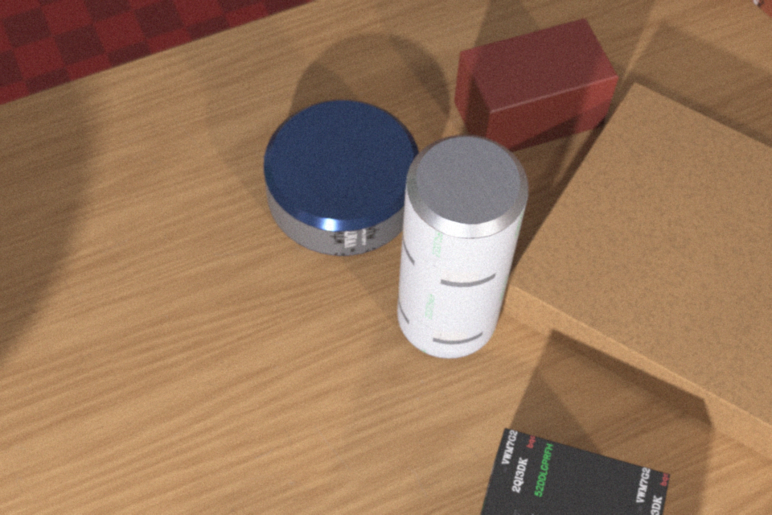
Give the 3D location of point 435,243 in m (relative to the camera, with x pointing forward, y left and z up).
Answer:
(0.505, -0.021, 0.006)

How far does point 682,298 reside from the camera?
0.592 meters

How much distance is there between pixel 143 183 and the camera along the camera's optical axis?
0.656 meters

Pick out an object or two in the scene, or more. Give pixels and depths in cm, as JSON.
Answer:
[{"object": "block", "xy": [535, 86], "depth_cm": 63.5}]

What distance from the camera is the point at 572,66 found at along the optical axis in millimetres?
642

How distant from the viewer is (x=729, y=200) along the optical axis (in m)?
0.621

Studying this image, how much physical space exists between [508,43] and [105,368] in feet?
0.921

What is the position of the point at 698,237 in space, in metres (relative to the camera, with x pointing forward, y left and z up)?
(0.609, -0.164, 0.010)

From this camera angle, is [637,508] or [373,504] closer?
[637,508]

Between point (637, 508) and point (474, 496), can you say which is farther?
point (474, 496)

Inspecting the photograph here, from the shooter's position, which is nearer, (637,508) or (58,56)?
(637,508)

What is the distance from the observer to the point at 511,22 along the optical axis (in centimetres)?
71.8

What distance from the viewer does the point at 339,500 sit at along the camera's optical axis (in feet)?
1.870

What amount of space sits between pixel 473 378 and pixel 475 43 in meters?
0.220

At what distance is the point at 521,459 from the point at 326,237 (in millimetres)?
164

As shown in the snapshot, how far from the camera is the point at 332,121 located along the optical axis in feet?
2.087

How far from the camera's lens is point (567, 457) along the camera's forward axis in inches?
20.77

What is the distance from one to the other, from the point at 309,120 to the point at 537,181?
13.5 centimetres
